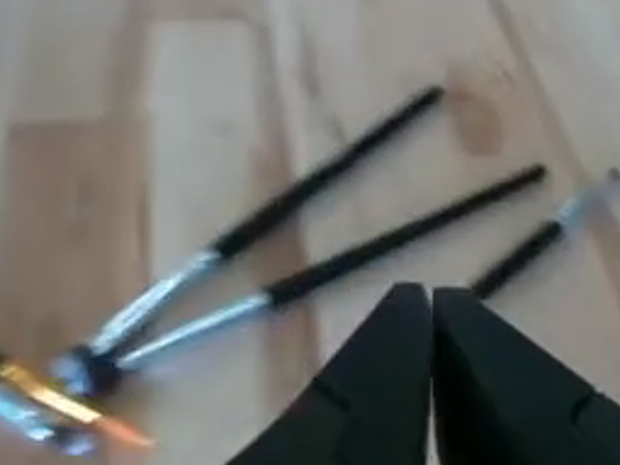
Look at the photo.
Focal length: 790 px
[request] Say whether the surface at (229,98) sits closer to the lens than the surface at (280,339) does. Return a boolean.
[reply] false
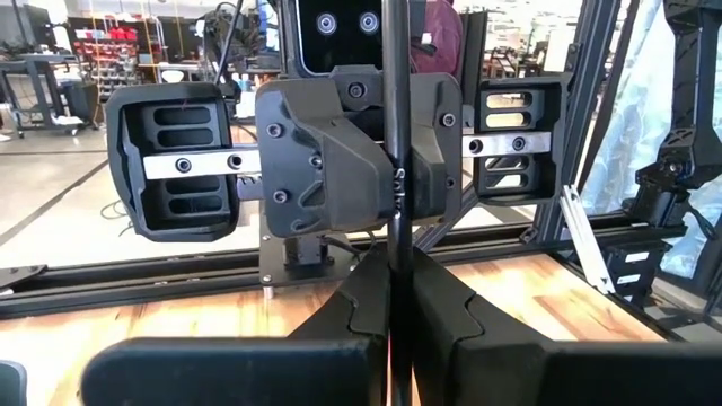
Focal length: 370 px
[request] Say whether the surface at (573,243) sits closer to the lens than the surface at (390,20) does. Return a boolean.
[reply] false
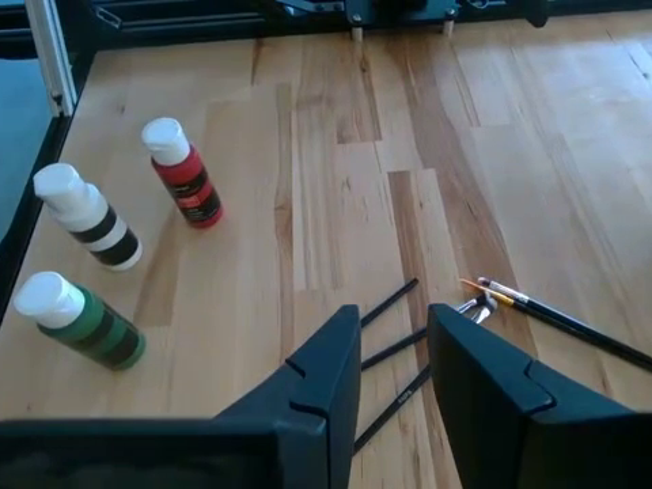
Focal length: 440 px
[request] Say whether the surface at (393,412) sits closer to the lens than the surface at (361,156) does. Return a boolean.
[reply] true
